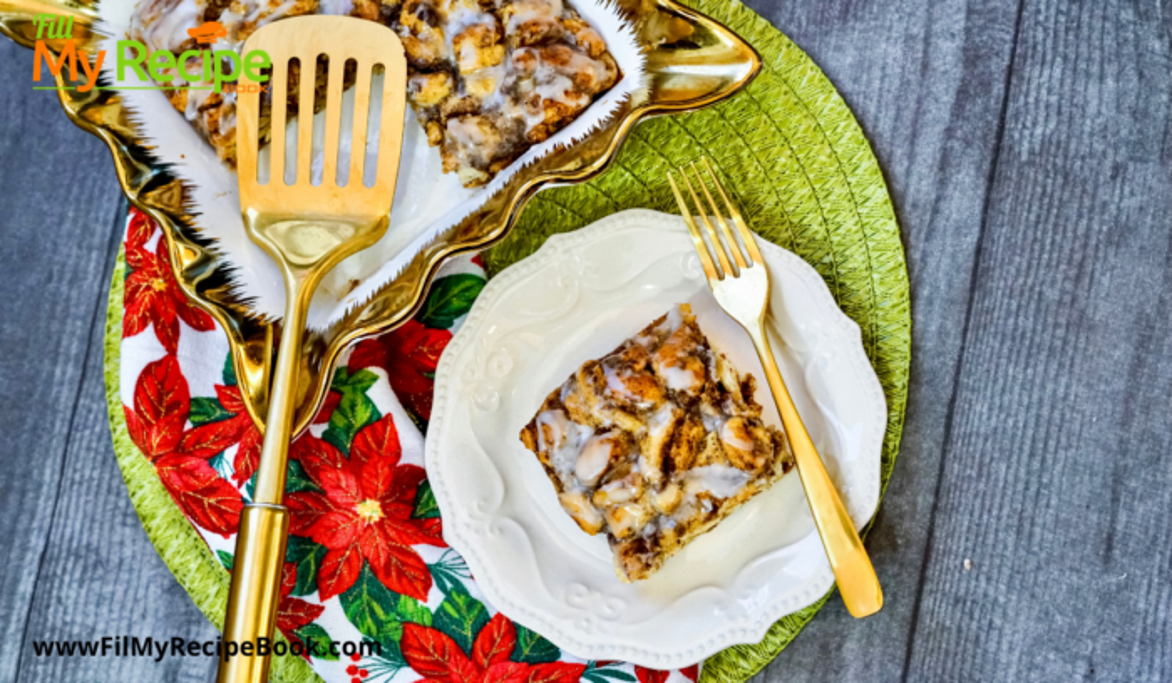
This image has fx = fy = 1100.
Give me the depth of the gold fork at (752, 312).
Maybe 0.466 metres.
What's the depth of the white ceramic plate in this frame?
Maybe 0.480 metres.
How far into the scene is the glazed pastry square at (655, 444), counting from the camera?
The camera is 0.445 metres from the glazed pastry square at (655, 444).
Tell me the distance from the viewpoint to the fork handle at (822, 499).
It's 0.445 metres away.
